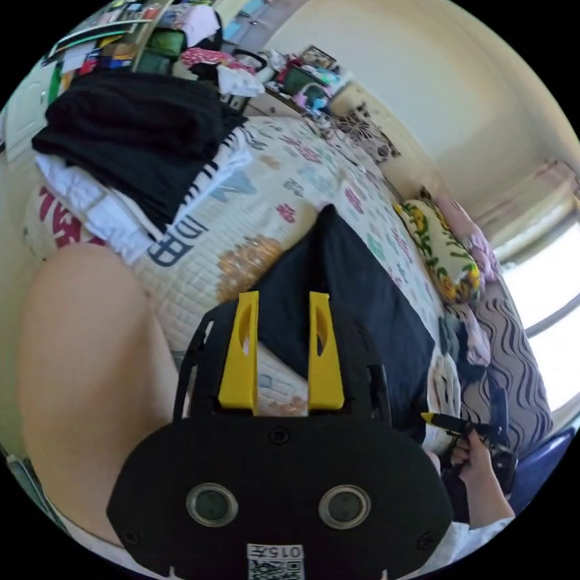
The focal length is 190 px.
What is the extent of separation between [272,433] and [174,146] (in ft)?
0.837

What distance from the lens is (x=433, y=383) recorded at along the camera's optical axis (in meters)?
0.502

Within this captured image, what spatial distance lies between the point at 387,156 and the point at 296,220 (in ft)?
5.790

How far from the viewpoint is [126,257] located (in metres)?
0.164

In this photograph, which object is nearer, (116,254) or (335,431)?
(335,431)

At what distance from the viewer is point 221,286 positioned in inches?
8.66

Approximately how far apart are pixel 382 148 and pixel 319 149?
102.3 centimetres

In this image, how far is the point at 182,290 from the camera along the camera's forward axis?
193 mm

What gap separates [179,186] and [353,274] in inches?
13.52

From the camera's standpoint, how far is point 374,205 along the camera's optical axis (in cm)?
85.6

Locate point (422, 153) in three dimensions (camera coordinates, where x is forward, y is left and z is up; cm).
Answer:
(133.1, -138.6, 140.0)

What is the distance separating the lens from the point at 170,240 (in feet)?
0.654

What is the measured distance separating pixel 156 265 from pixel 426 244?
155.3cm

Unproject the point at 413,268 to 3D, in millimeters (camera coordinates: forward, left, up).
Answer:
(815, -614, 108)

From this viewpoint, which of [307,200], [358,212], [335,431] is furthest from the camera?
[358,212]

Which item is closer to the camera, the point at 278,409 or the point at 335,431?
the point at 335,431

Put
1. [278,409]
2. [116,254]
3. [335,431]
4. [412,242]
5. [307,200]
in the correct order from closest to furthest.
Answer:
[335,431] < [116,254] < [278,409] < [307,200] < [412,242]

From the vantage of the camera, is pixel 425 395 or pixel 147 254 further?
pixel 425 395

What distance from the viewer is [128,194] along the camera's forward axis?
13.8cm

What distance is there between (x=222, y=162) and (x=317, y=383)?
13.43 inches

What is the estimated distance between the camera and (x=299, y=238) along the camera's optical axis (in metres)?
0.360

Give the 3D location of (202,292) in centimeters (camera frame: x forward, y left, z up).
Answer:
(20.4, 10.2, -0.3)

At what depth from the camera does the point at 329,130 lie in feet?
3.555
